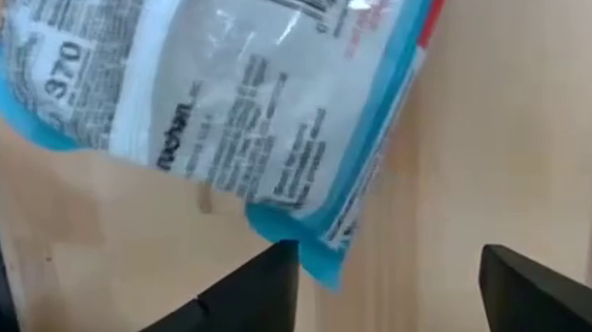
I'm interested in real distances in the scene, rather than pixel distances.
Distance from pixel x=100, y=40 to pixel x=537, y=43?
10.9cm

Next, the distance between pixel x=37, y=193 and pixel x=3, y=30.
10.0cm

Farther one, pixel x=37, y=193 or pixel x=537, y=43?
Pixel x=37, y=193

